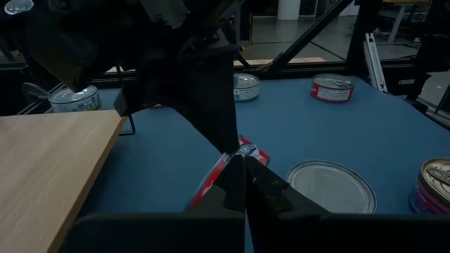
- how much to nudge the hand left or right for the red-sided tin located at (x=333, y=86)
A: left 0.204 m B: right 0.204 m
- B
